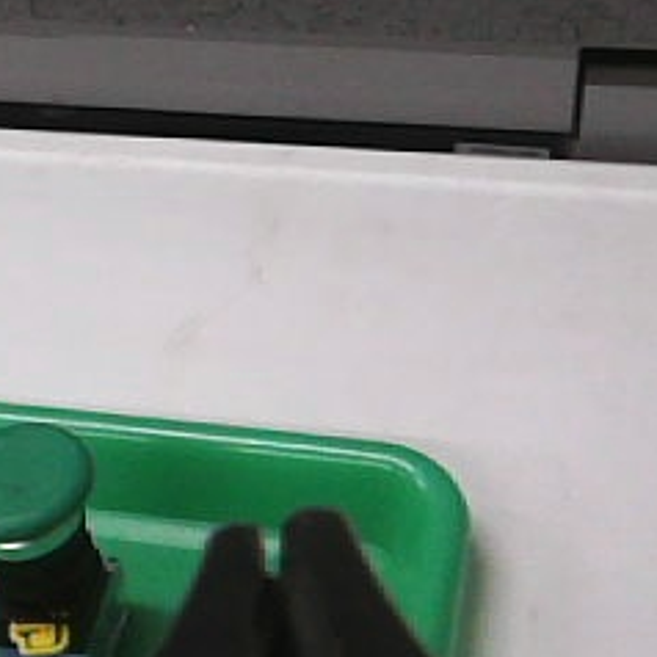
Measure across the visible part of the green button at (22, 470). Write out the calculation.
True size: about 3.7 cm
Opposite edges: (0, 557), (34, 423)
Size in pixels = sqrt((34 - 0)^2 + (557 - 423)^2) = 138 px
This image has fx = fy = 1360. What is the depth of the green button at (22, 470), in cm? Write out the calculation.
Distance from the camera = focal length * true size / size in pixels = 1360 * 3.7 / 138 = 36.5 cm
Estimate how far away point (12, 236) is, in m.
0.550
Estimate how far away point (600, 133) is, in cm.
55.7
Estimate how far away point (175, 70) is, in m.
0.584
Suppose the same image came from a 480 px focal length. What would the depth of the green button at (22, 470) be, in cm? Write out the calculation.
Distance from the camera = focal length * true size / size in pixels = 480 * 3.7 / 138 = 12.9 cm
